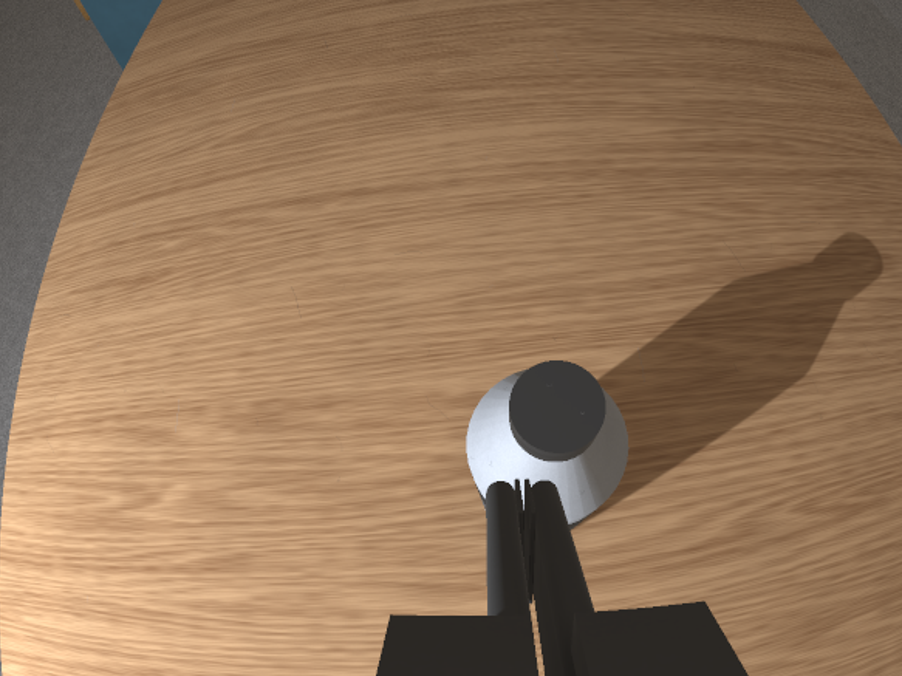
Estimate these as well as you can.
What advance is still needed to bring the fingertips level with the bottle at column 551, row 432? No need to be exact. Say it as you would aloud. Six centimetres.
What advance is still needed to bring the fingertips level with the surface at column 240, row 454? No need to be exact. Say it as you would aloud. Twenty-one centimetres.
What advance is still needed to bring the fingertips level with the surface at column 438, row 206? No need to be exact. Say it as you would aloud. Thirty-one centimetres.
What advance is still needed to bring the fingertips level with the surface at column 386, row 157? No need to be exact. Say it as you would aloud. Thirty-four centimetres.
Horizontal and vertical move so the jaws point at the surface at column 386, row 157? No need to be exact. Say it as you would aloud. Left: eight centimetres, then up: thirteen centimetres.
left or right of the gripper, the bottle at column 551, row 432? Right.
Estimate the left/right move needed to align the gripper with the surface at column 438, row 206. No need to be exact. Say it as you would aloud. Left: four centimetres.
